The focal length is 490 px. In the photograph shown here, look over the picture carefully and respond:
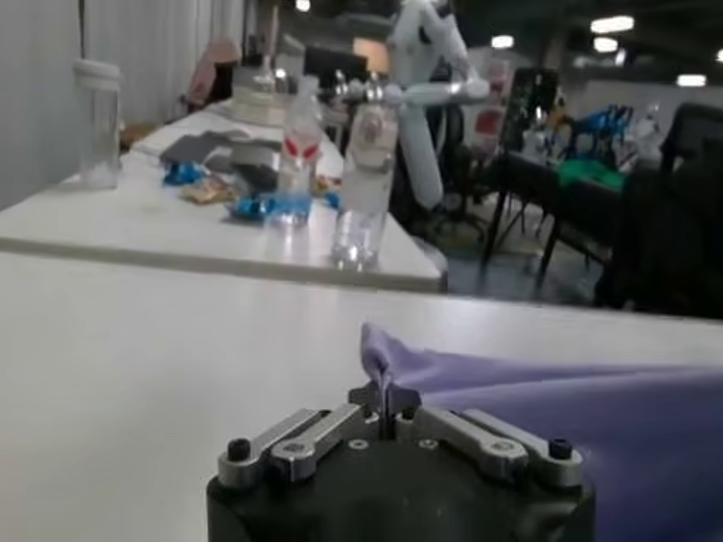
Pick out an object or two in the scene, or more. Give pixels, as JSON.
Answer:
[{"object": "T-shirt", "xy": [650, 420]}]

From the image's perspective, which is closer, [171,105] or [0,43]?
[0,43]

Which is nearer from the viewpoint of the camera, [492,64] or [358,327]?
[358,327]

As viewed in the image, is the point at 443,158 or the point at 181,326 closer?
the point at 181,326

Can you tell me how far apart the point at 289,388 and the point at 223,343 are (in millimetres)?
83

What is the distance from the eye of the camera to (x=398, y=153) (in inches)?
89.77

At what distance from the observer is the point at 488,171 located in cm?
326.4

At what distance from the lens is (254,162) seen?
3.774 ft

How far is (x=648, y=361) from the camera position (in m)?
0.533

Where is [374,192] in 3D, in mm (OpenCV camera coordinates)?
(18, -104, 647)

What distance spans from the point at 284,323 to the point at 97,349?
16.6 centimetres

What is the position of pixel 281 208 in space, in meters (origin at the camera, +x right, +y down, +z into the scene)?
(-0.129, -0.101, 0.787)

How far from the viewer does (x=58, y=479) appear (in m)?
0.267

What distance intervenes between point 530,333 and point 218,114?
2.066 metres

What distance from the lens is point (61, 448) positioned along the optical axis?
0.946 feet

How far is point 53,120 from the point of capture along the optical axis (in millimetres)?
2339

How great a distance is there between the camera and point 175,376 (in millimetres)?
373

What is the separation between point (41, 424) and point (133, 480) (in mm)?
81
